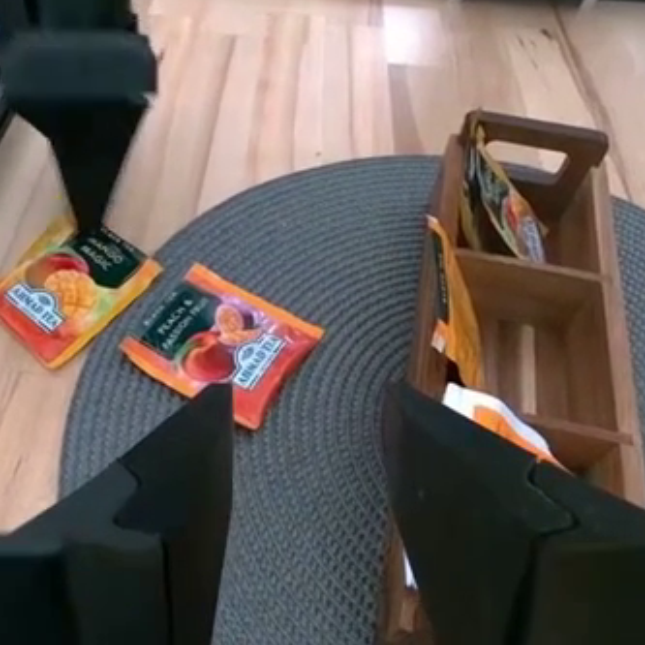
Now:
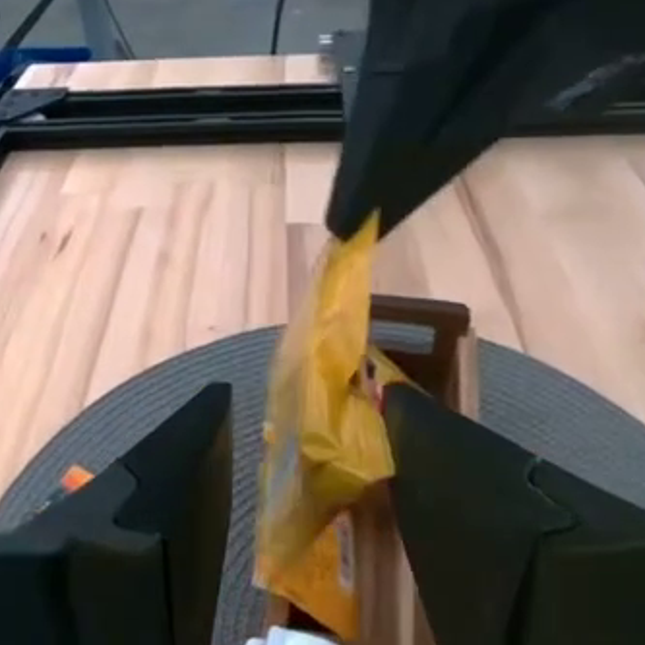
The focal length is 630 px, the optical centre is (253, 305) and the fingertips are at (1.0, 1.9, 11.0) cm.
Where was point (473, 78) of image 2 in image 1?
out of view
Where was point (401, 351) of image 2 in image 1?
[525, 179]
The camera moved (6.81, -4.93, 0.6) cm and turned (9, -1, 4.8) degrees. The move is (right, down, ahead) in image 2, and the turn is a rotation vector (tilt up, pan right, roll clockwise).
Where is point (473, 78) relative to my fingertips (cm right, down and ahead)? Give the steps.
Match in image 1: out of view, so can't triangulate
Depth: about 12.4 cm
Right of the camera = (x - centre x) * depth / focal length = (473 - 253) * 12.4 / 630 = 4.3 cm
Down from the camera = (y - centre y) * depth / focal length = (78 - 305) * 12.4 / 630 = -4.5 cm
From the fingertips = (right, down, depth) - fingertips = (4.3, -4.5, 12.4) - (1.0, 1.9, 11.0) = (3.3, -6.4, 1.4) cm
Would closing now pinch that exact spot? no
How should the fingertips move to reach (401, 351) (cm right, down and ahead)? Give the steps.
Match in image 1: (525, 179)
Lens distortion: small
With the camera's turn undone = (525, 179) rotated by (-9, 1, -4.8) degrees = (525, 257)
Disparity in x = 525 - 401 = 124 px
Pixels from centre = 525 - 253 = 272 px
Depth = (focal length * move right - pixels from centre * move ahead) / disparity = (630 * 6.81 - 272 * 0.6) / 124 = (4290.3 - 163.2) / 124 = 4127.1 / 124 = 33.3 cm
Right of the camera = (x - centre x) * depth / focal length = (401 - 253) * 33.3 / 630 = 7.8 cm
Down from the camera = (y - centre y) * depth / focal length = (351 - 305) * 33.3 / 630 = 2.4 cm
From the fingertips = (right, down, depth) - fingertips = (7.8, 2.4, 33.3) - (1.0, 1.9, 11.0) = (6.8, 0.5, 22.3) cm
Would closing now pinch that exact spot? no
